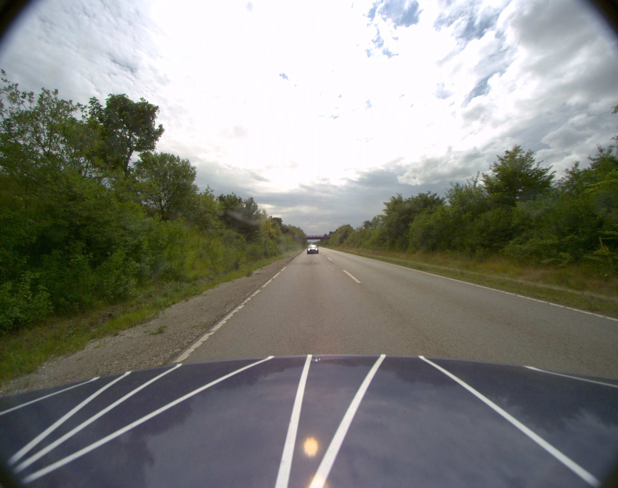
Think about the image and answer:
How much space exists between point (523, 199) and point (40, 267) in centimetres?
2279

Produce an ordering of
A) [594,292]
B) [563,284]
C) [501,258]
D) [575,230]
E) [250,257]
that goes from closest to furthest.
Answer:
[594,292] < [563,284] < [575,230] < [501,258] < [250,257]

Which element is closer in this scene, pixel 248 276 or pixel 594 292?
pixel 594 292

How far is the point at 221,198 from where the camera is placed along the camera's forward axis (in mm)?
25863

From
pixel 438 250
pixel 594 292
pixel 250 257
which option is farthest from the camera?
pixel 250 257

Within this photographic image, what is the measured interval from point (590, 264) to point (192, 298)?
14375mm

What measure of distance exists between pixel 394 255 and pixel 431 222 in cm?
565

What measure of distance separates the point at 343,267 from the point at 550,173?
43.3ft

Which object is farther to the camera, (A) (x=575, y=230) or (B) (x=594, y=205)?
(A) (x=575, y=230)

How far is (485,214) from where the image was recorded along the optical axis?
12.7 m

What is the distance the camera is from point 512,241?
1150cm

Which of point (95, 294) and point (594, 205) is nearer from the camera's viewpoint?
point (95, 294)

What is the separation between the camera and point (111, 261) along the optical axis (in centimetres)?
728

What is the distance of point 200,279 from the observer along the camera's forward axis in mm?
10934

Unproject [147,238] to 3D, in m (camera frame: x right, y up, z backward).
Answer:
(-6.42, 0.30, -8.57)

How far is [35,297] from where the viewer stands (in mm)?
4769

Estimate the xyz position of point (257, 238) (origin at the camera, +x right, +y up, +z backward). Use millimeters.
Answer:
(-6787, 1014, -27995)

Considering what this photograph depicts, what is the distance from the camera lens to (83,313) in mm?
5307

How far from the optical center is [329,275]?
36.3ft

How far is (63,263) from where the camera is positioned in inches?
228

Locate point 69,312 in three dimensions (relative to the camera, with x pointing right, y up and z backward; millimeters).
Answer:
(-5548, -1520, -5009)

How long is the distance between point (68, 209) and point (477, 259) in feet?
57.5

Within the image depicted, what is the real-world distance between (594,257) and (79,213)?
54.4 ft
